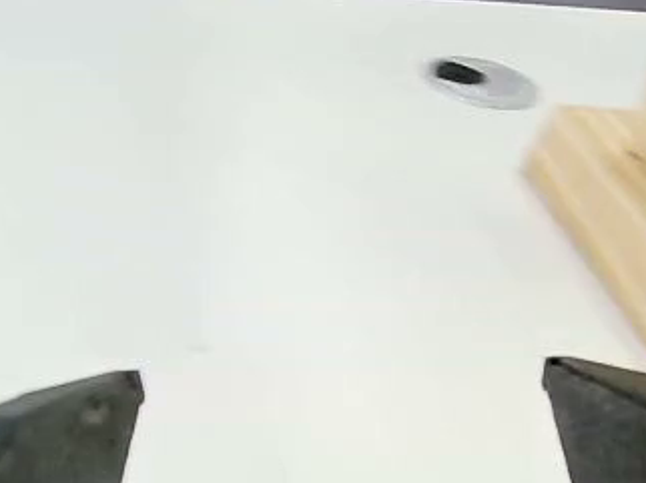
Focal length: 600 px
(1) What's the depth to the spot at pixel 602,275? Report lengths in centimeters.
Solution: 23.8 centimeters or so.
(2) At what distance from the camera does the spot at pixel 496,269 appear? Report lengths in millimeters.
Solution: I'd say 235 millimeters.
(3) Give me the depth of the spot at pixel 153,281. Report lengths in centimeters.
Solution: Estimated at 19.9 centimeters.
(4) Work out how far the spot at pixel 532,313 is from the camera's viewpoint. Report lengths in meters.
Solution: That's 0.216 meters.
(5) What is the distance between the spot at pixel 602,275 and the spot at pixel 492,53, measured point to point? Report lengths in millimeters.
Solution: The distance is about 217 millimeters.
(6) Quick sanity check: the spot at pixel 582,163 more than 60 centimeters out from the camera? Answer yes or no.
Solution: No
